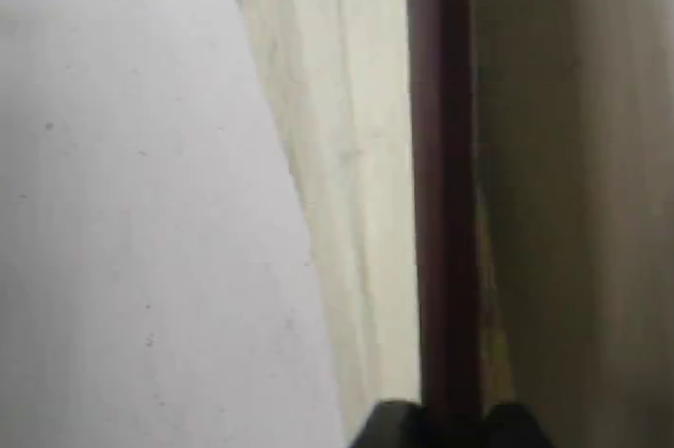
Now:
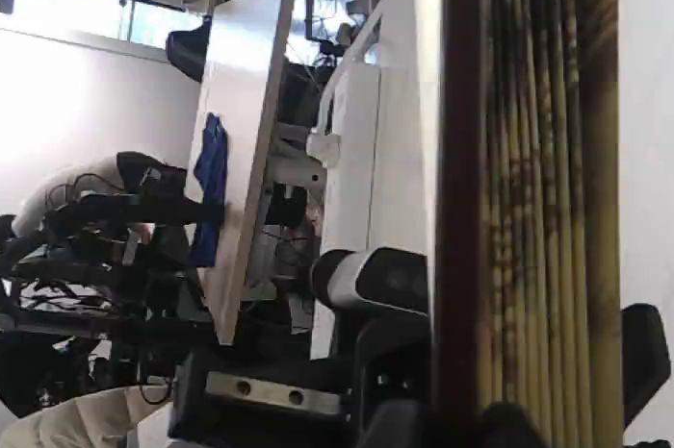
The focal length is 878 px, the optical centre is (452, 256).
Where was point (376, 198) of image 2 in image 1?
out of view
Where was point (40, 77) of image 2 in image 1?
out of view
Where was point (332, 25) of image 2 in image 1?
out of view
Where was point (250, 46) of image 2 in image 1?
out of view
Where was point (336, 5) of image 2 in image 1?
out of view
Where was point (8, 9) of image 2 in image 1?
out of view
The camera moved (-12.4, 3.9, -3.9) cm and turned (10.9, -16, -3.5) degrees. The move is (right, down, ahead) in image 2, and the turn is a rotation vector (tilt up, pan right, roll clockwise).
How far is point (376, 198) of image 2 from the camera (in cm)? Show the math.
Same point in image 1: out of view, so can't triangulate
Depth ≈ 83.1 cm
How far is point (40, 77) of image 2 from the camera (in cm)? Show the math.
Same point in image 1: out of view, so can't triangulate
Depth ≈ 428.0 cm
